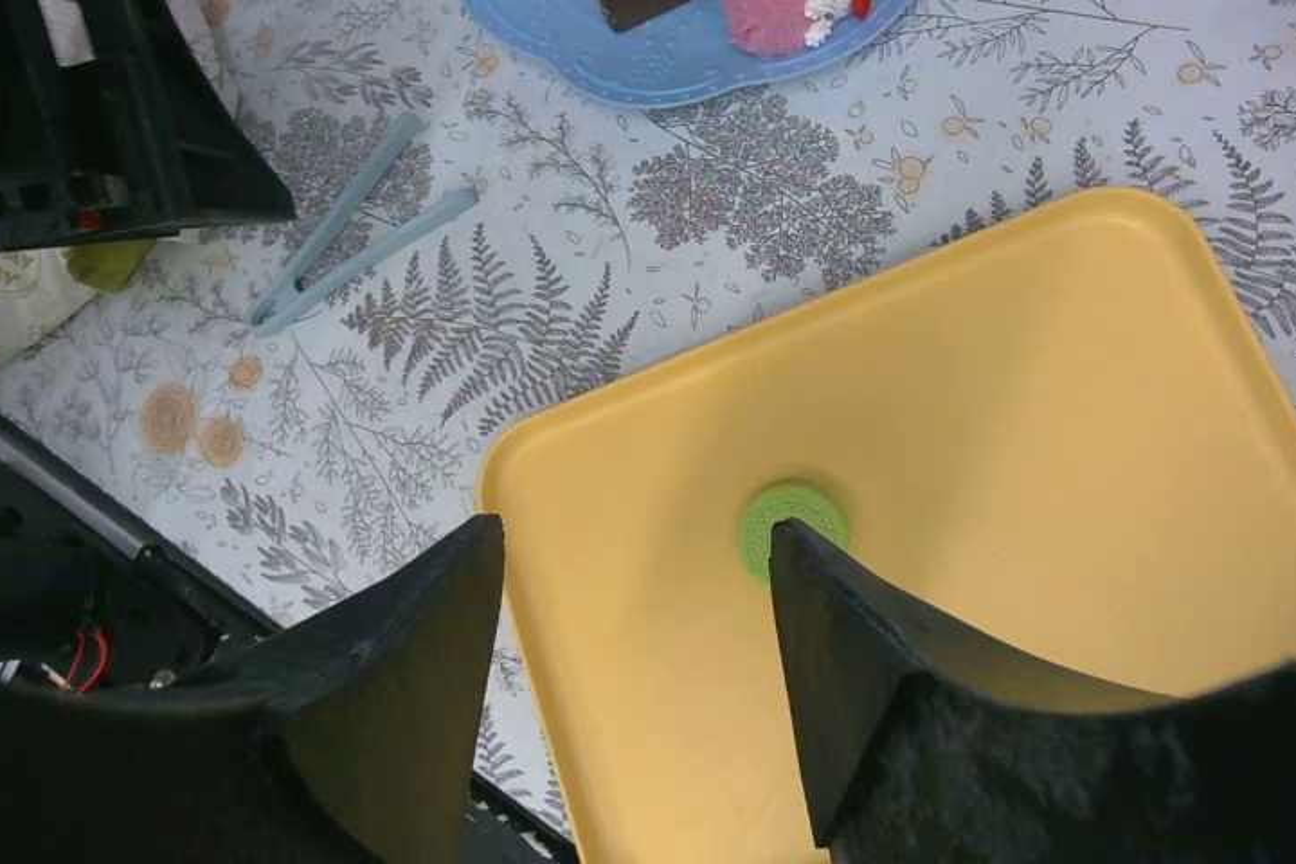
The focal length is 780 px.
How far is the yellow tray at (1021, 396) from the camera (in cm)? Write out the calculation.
Real span: about 30.8 cm
Edge pixels: (531, 681), (1289, 405)
Span in pixels = sqrt((1289 - 531)^2 + (681 - 405)^2) = 807 px
Distance = focal length * real span / span in pixels = 780 * 30.8 / 807 = 29.8 cm
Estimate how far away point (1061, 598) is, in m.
0.292
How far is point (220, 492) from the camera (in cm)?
41.0
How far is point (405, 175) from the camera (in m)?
0.400
